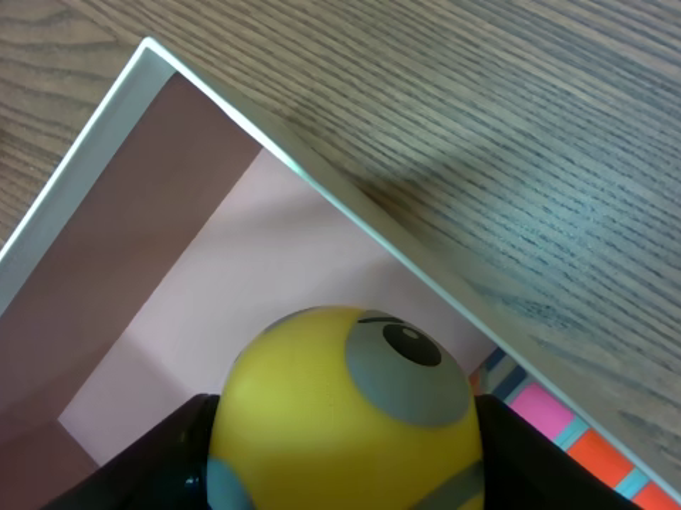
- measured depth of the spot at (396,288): 19.3 cm
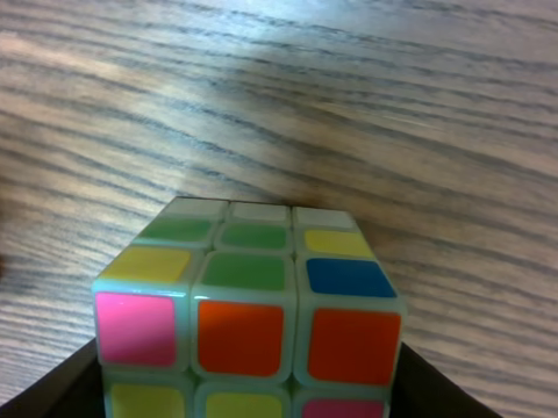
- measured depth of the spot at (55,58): 10.4 cm
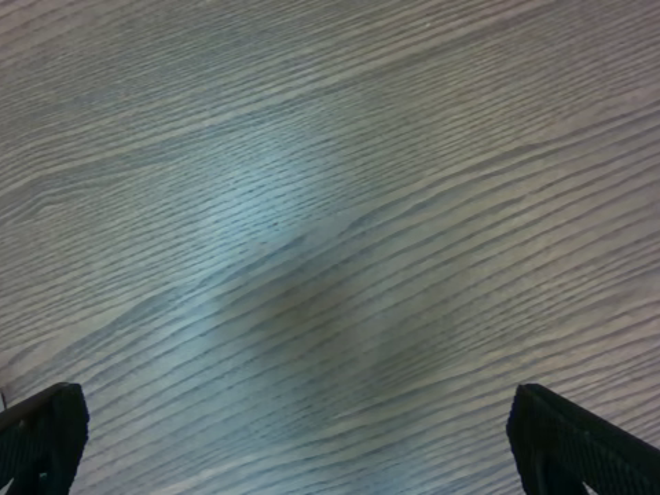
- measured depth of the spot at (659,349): 31.9 cm
